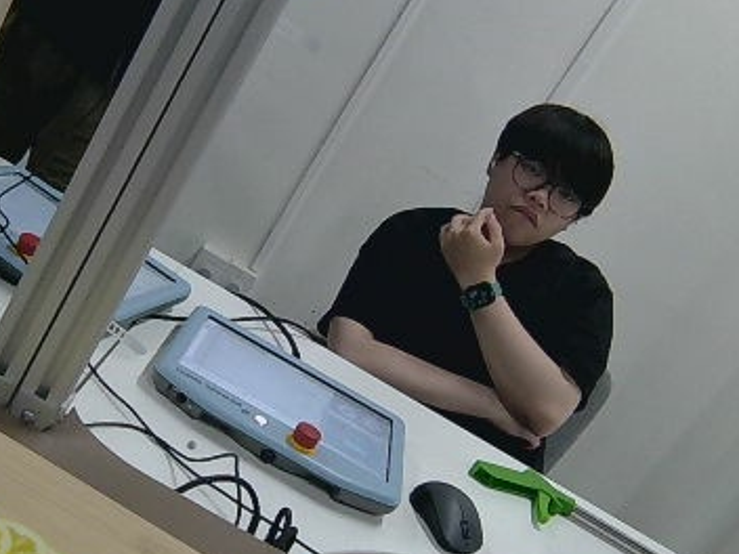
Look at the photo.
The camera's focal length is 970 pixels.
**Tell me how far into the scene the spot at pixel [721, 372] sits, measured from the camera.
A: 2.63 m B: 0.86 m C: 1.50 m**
A

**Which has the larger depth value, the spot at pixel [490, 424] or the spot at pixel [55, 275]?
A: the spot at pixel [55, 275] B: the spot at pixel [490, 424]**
B

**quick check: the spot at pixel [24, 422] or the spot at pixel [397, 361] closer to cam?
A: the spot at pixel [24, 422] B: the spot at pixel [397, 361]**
A

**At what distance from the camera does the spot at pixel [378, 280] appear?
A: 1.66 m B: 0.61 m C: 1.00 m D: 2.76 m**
A

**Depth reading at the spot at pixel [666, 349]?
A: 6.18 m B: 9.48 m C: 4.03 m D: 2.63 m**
D

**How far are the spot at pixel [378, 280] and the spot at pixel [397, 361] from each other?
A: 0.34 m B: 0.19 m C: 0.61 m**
B

